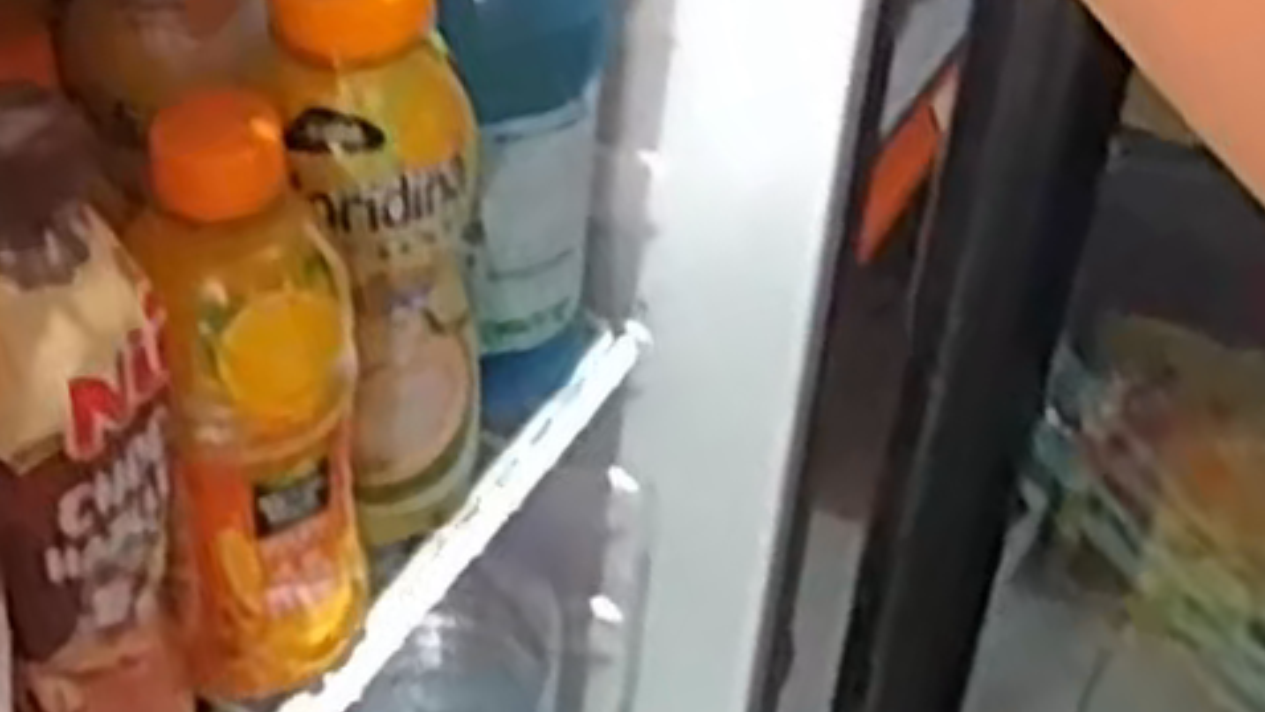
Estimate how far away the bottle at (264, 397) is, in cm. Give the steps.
Edges: (222, 87), (299, 691)
Physical span ≈ 14.7 cm
Apparent span = √((299 − 222)² + (691 − 87)²) = 609 px
Focal length ≈ 1900 px
Depth = focal length × physical span / apparent span = 1900 × 14.7 / 609 = 45.9 cm
